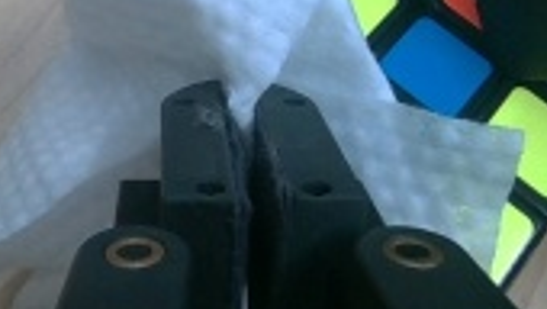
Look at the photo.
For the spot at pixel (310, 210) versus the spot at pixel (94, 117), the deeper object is the spot at pixel (94, 117).
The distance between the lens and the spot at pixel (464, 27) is 0.12 m.
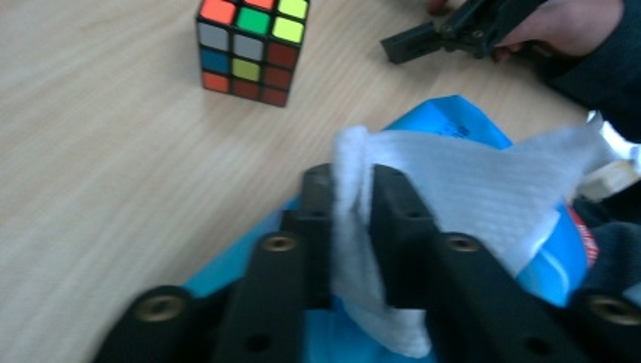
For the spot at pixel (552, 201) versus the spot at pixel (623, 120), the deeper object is the spot at pixel (623, 120).
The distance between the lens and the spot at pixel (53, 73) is 0.19 m.
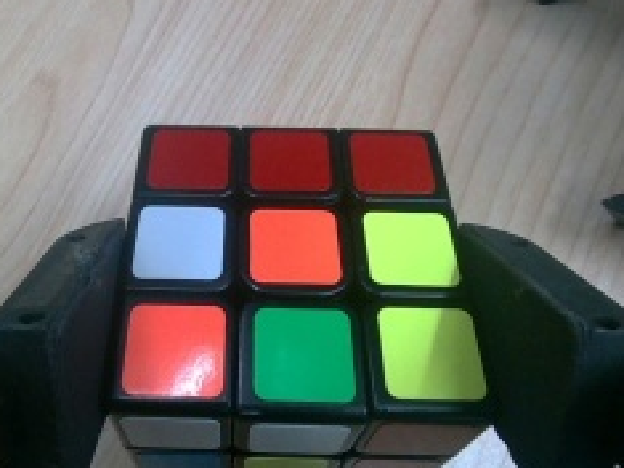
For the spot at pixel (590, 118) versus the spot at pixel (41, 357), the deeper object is the spot at pixel (590, 118).
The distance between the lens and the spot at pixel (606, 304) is 0.08 m.
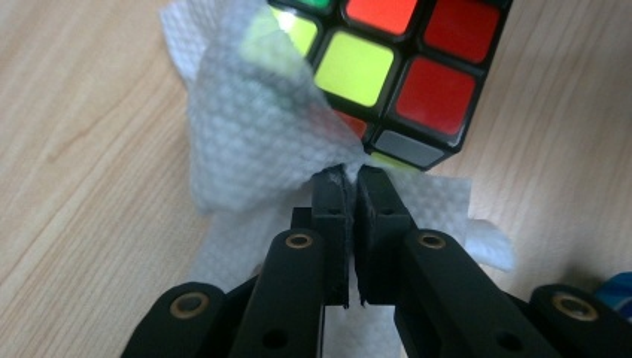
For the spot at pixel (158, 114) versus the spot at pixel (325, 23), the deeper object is the spot at pixel (158, 114).
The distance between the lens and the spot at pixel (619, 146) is 0.13 m.
